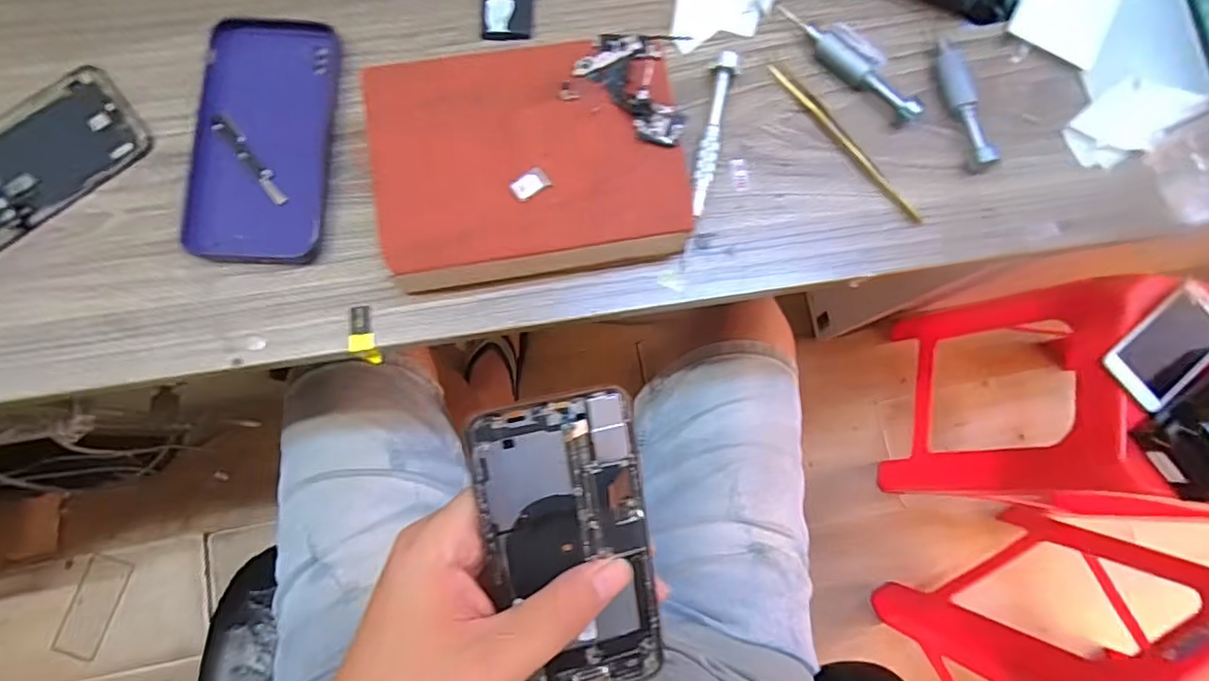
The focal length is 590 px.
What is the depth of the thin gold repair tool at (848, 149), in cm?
35.7
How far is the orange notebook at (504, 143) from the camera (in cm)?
32.5
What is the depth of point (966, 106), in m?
0.353
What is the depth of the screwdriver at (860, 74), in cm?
35.8
